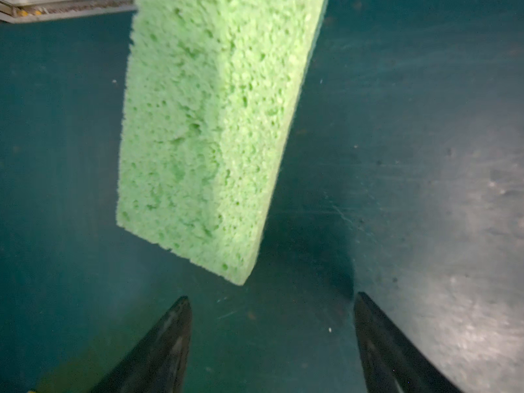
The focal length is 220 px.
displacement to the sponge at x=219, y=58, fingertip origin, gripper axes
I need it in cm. 1.7 to the left, 8.9 up, 2.9 forward
